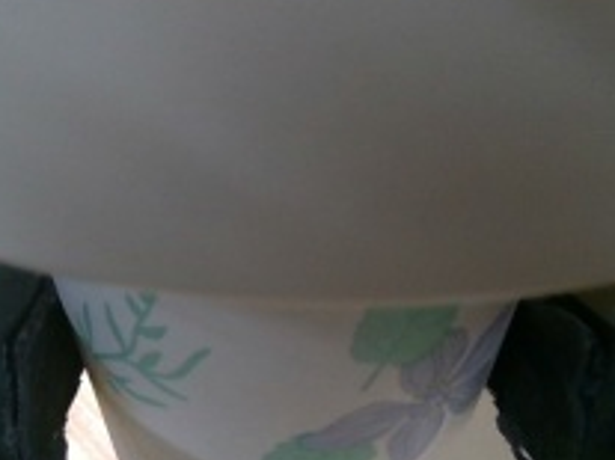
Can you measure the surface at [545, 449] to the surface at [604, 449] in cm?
0.8 centimetres

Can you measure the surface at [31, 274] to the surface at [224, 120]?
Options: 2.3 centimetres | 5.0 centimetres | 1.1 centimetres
5.0 centimetres

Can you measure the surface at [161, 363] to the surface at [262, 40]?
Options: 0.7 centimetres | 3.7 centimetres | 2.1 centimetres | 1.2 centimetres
3.7 centimetres

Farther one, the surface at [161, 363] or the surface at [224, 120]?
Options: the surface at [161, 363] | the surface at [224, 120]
the surface at [161, 363]

